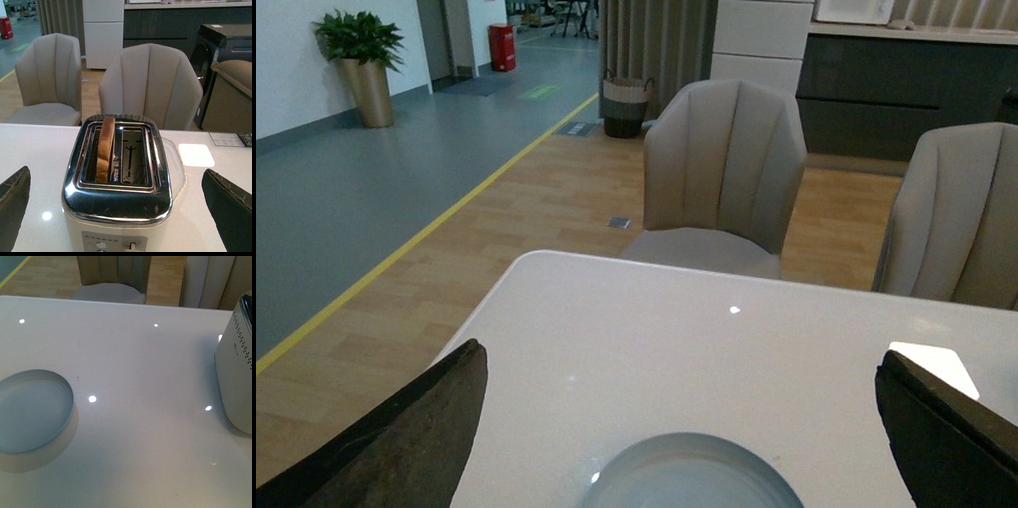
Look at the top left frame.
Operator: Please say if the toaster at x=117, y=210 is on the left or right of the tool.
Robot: Easy: right.
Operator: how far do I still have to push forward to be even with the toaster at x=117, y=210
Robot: 9.3 centimeters in the pointing direction.
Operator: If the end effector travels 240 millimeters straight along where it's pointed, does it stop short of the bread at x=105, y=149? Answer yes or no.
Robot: No
